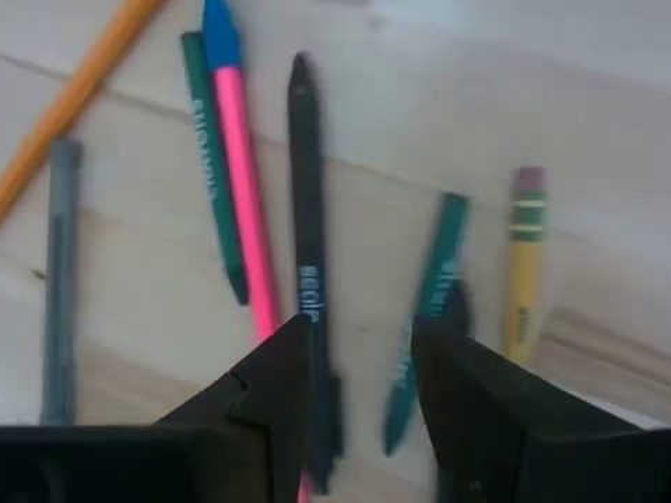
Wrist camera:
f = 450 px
What's the length of the vector from the yellow pencil at (522,266) to the black pen at (308,266)?
~6.4 cm.
What's the distance from my viewpoint to the yellow pencil at (522,266)?
~13.5 cm.
If you measured straight from the pink pen at (238,182) to the green crayon at (211,166) with a ruler, what would you get?
~1.1 cm.
Of the pink pen at (238,182) and the point at (105,246), which has the smaller depth?
The pink pen at (238,182).
Check: the green crayon at (211,166) nearer than 30 cm to camera? True or false?
True.
Of the two, the point at (7,355) and the point at (262,206), which one is farther back?
The point at (7,355).
What depth would a depth sensor at the camera report for the point at (316,383)?
~15.2 cm.
